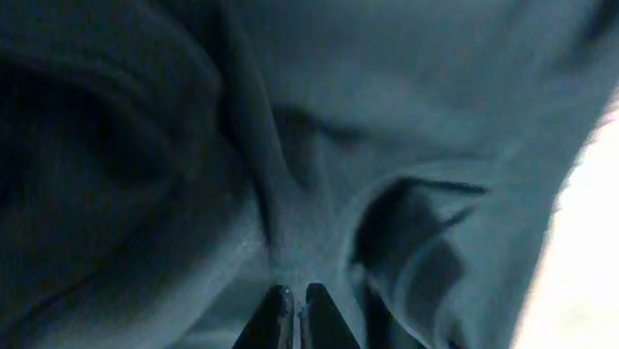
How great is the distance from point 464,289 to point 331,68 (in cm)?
9.9

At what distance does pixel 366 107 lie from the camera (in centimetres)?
13.9

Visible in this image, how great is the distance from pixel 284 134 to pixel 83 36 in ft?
0.192

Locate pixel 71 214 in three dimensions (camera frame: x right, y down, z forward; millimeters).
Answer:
(-62, 10, 112)

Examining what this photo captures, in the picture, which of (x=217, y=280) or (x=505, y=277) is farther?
(x=505, y=277)

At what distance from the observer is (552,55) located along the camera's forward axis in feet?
0.540

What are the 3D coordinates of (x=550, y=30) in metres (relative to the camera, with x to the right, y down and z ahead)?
(0.088, -0.053, 0.162)

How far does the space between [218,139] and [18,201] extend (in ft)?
0.173

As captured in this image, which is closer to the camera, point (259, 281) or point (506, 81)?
point (259, 281)

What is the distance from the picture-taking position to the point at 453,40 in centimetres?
14.8

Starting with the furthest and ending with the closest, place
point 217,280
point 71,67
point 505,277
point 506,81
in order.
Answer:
point 505,277
point 506,81
point 217,280
point 71,67

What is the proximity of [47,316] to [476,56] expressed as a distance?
0.499ft

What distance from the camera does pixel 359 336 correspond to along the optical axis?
0.160m

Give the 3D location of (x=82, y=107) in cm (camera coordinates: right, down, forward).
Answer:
(-5.8, -1.7, 10.9)

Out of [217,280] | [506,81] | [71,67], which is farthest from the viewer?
[506,81]

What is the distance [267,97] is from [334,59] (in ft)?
0.078

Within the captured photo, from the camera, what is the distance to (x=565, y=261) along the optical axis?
195mm

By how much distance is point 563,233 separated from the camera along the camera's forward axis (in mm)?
191

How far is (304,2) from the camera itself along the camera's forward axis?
12.4 centimetres

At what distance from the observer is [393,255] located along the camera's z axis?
0.505 ft

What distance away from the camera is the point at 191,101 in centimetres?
11.8

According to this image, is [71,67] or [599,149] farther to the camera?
[599,149]

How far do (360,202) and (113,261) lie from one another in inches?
2.99
